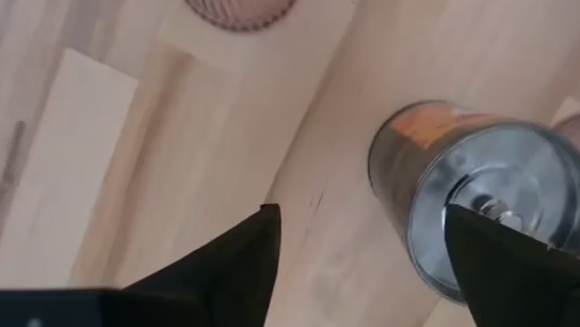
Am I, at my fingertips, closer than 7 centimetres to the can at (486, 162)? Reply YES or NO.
YES
